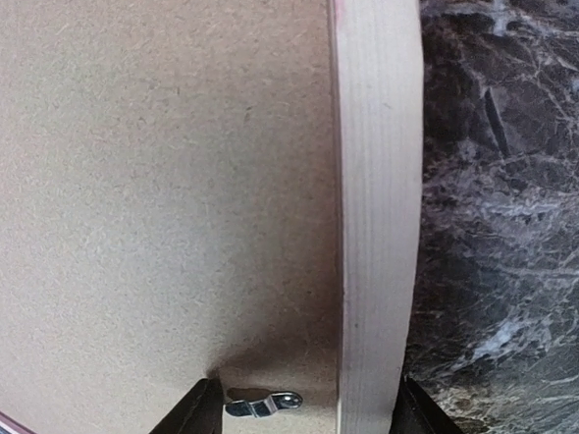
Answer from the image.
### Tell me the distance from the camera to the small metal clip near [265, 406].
Maybe 10 centimetres.

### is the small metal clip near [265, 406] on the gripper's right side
no

